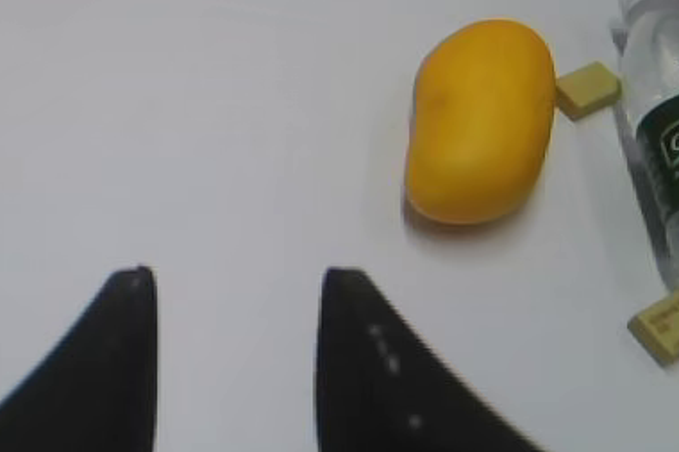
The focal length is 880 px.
The forward offset of the yellow mango at column 485, row 84 from the gripper's fingertips along the tool axis is 274 millimetres.
